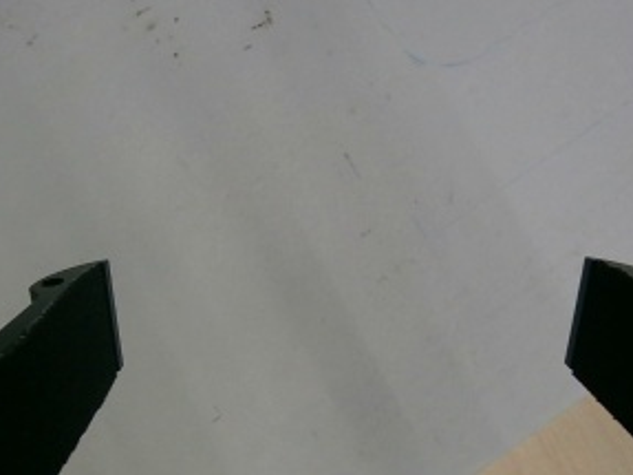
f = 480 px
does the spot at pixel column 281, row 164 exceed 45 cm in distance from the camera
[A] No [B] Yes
A
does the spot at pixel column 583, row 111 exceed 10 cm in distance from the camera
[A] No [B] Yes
B
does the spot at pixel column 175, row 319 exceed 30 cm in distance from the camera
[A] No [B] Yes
A
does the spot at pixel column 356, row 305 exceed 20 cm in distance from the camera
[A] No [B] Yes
B
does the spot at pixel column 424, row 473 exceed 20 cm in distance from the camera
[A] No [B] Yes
B
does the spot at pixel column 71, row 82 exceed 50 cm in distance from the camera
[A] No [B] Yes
A
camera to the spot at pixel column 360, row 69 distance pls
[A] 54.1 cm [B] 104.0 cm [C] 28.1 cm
C
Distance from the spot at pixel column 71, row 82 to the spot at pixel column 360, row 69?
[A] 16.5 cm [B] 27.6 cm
A
